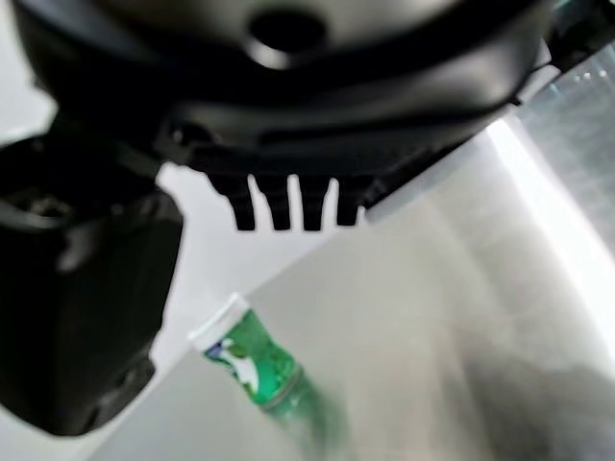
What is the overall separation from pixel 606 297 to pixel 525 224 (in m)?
0.07

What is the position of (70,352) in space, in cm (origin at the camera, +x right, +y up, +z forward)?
(-5.1, -2.4, 6.3)

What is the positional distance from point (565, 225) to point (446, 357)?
10.1cm

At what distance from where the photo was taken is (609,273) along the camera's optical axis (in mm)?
127

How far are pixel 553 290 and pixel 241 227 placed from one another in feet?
0.48

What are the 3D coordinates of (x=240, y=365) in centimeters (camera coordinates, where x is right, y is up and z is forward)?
(-5.2, -9.8, 22.7)

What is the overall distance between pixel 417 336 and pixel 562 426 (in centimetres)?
8.1

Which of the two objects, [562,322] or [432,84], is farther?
[562,322]

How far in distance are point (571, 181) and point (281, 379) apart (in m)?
0.26

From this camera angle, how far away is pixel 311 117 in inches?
1.99

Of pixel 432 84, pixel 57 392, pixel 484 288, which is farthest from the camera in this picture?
pixel 484 288

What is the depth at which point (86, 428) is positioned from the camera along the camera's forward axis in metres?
0.08

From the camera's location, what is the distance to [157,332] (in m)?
0.08

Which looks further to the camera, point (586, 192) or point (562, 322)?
point (586, 192)

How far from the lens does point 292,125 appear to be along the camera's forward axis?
5.3 centimetres

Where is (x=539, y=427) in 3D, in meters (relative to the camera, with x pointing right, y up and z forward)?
(0.075, -0.060, 0.092)

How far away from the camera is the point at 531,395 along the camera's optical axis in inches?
3.99

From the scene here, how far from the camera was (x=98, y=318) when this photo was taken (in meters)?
0.06

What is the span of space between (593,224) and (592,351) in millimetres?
93

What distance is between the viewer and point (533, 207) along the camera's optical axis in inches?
7.23

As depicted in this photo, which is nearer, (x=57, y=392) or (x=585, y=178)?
(x=57, y=392)

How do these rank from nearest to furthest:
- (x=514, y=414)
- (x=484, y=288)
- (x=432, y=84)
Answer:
(x=432, y=84), (x=514, y=414), (x=484, y=288)

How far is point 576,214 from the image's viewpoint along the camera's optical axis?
16.6 centimetres
